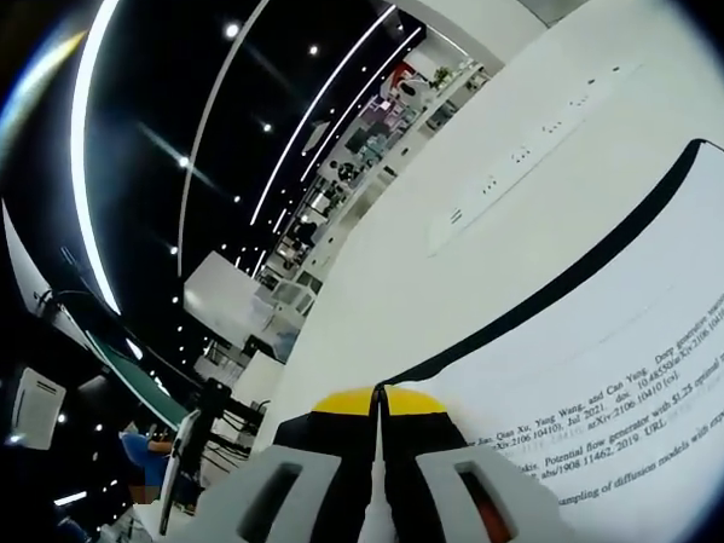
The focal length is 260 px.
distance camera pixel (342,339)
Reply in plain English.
It's 29.9 centimeters away.
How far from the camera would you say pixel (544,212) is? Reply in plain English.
About 11.7 centimeters from the camera.
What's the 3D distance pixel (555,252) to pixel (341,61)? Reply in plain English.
Approximately 535.2 centimeters.
